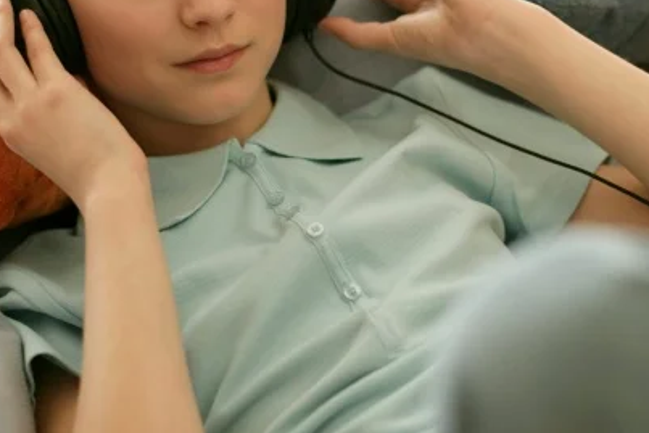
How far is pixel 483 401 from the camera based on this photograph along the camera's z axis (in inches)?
16.2

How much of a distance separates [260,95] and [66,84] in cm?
21

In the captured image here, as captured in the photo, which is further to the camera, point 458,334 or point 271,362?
point 271,362

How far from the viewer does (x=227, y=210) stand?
1.03 meters

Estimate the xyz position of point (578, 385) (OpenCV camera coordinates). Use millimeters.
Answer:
(85, 57, 395)

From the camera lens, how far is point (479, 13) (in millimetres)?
1049

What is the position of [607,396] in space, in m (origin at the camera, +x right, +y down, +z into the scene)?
(0.09, 0.06, 0.39)

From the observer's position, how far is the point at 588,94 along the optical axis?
99 centimetres

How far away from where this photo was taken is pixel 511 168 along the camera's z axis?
1056mm

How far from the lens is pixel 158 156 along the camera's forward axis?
1.09 metres

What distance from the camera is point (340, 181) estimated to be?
1.05 m

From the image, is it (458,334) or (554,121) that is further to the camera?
(554,121)

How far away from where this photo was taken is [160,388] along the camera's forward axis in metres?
0.83

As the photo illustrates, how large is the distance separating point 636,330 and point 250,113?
0.73m

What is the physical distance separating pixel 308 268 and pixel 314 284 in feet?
0.05

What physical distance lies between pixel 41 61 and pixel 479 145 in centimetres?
38

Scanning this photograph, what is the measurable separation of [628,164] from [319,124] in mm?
290

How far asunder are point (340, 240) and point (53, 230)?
26cm

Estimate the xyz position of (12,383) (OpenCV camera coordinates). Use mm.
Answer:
(-224, 120, 879)

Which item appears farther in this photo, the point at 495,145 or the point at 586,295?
the point at 495,145

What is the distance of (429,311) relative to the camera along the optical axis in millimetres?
933
